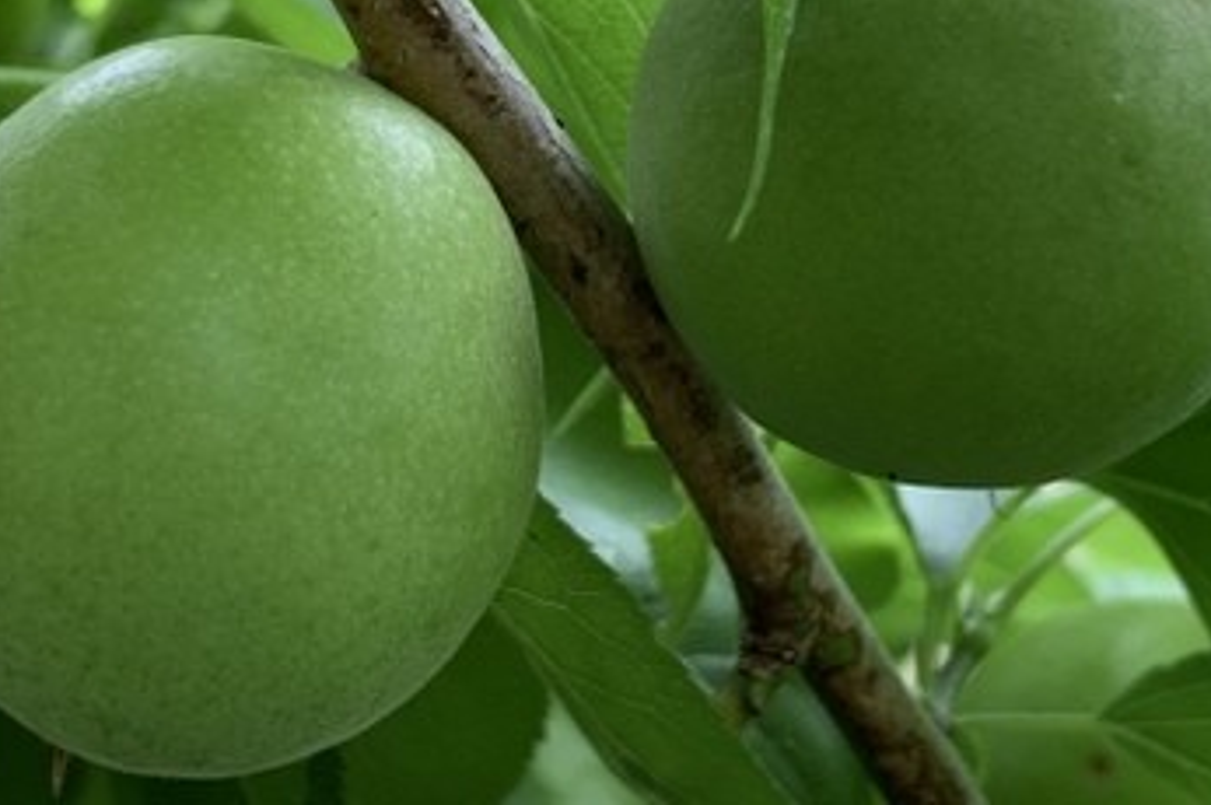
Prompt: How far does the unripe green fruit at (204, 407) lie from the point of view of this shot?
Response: approximately 21.3 centimeters

